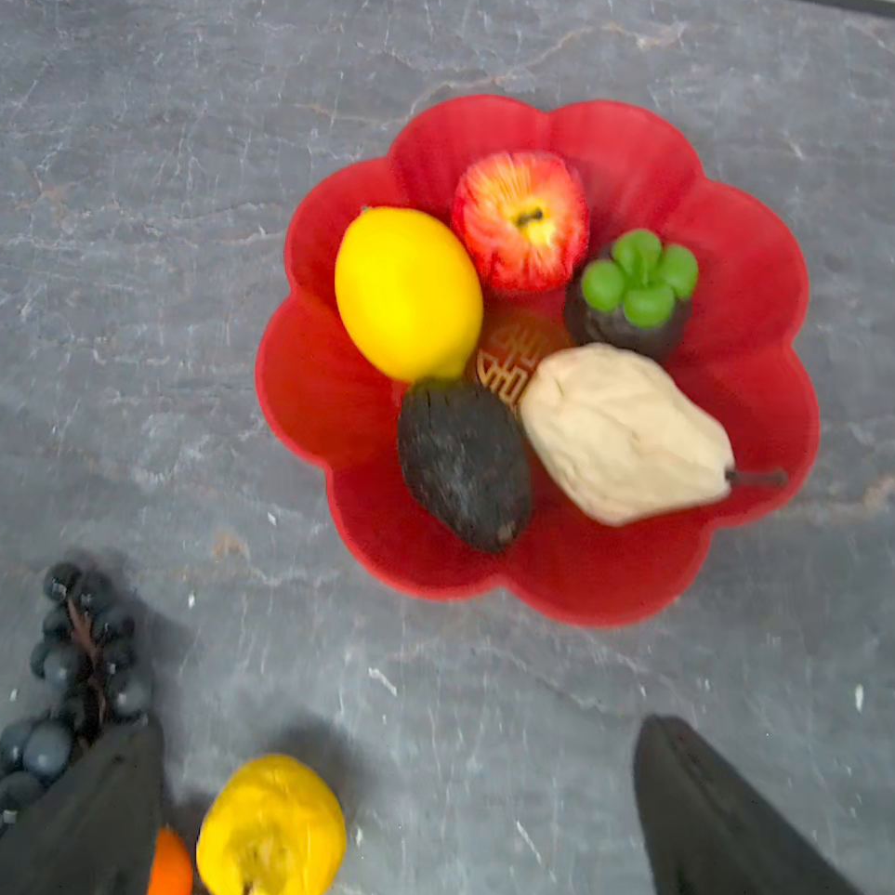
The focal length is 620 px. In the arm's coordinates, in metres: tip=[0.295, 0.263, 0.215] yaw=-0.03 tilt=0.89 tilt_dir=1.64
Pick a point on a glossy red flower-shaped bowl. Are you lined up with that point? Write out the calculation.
Glossy red flower-shaped bowl: pixel (752, 267)
Going straight down, the gripper lands at: (443, 707)
Error right in the image ≈ 0.155 m
Error up in the image ≈ 0.180 m
Image right, in the arm's axes = (cos(yaw), sin(yaw)) = (cos(-0.03), sin(-0.03)) = (1.000, -0.030)
Image up, in the arm's axes = (-sin(yaw), cos(yaw)) = (0.030, 1.000)
Move = error right * image right + error up * image up = 0.155 * (1.000, -0.030) + 0.180 * (0.030, 1.000) = (0.160, 0.175) m
Goal = tip + move = (0.295, 0.263) + (0.160, 0.175) = (0.455, 0.438) m
Length of the move = sqrt(0.160^2 + 0.175^2) = 0.237 m
Lined up (within 0.02 m)? 0.237 >= 0.02, so no
